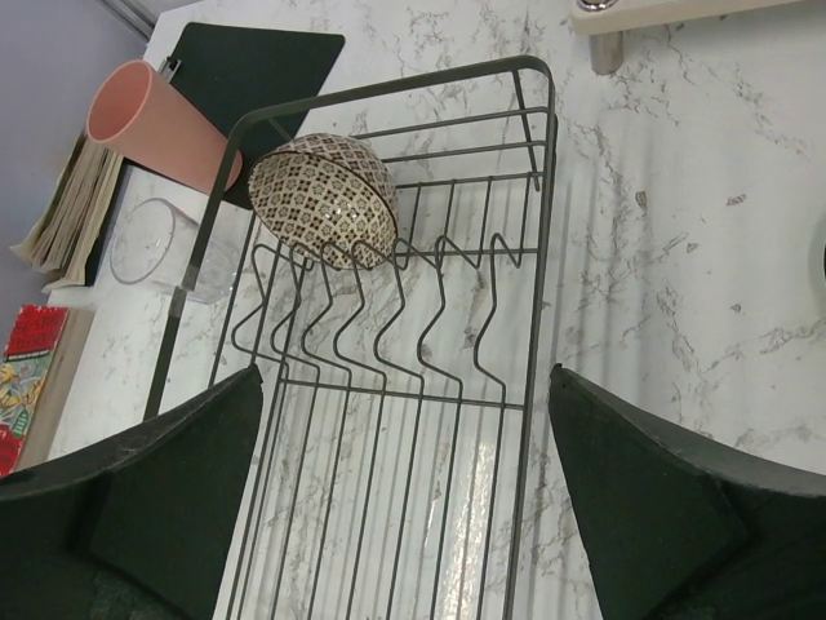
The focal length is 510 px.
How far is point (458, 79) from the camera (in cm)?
31.0
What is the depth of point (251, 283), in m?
0.496
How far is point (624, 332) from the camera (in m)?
0.330
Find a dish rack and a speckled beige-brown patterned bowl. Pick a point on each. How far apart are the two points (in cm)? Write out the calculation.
Dish rack: pixel (382, 509), depth ≈ 36.7 cm
Speckled beige-brown patterned bowl: pixel (323, 190), depth ≈ 34.6 cm
Offset across the image ≈ 23.1 cm
Depth offset = 36.7 - 34.6 = 2.1 cm
Straight-line distance = sqrt(offset across the image^2 + depth offset^2) = sqrt(23.1^2 + 2.1^2) = 23.2 cm
